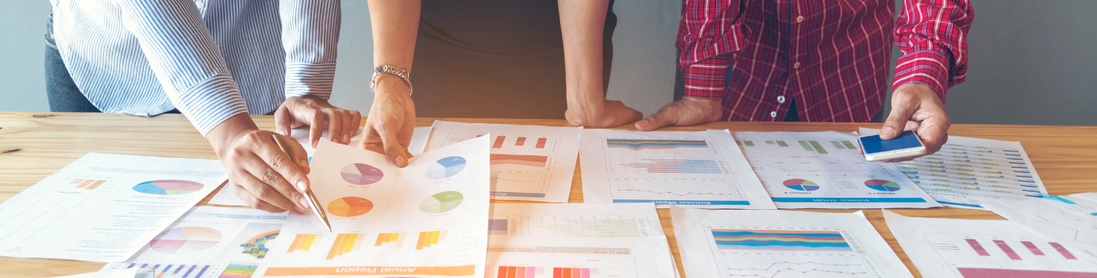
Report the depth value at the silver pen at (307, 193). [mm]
701 mm
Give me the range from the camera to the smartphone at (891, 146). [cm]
85.9 cm
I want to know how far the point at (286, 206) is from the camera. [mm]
723 mm
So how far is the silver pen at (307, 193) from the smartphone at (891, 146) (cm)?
81.0 cm
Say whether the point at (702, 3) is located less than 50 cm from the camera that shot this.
no
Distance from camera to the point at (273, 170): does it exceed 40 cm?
yes
